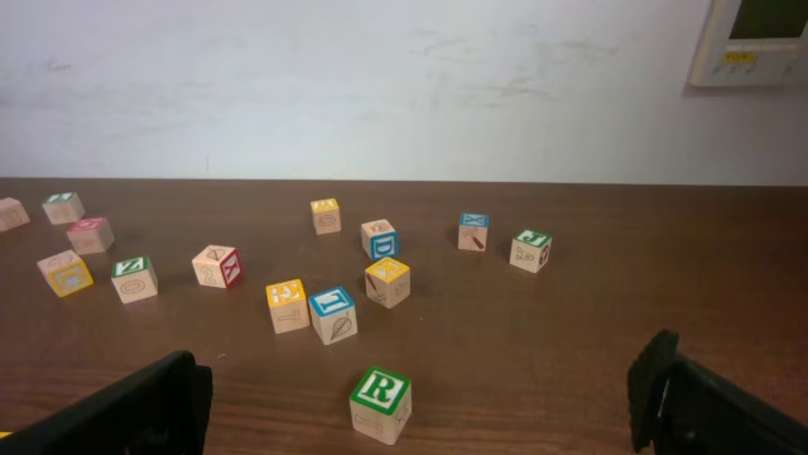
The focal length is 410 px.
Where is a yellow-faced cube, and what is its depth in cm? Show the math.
Position in the image: (284, 292)
Endpoints: (282, 283), (293, 329)
Size in pixels = sqrt((293 - 282)^2 + (329 - 283)^2) = 47 px
Actual size: about 4.0 cm
Depth = focal length * actual size / size in pixels = 410 * 4.0 / 47 = 34.9 cm
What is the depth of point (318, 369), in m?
0.313
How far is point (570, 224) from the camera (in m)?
0.505
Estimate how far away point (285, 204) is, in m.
0.568
